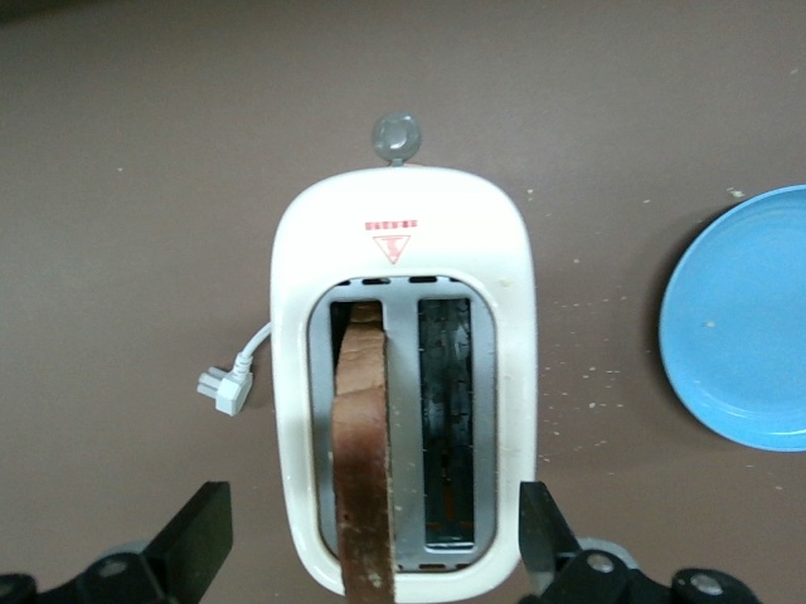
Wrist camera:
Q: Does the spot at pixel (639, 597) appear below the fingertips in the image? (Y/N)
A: Y.
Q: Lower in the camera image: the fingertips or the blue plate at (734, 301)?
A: The fingertips.
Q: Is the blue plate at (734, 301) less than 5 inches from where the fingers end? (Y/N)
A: N.
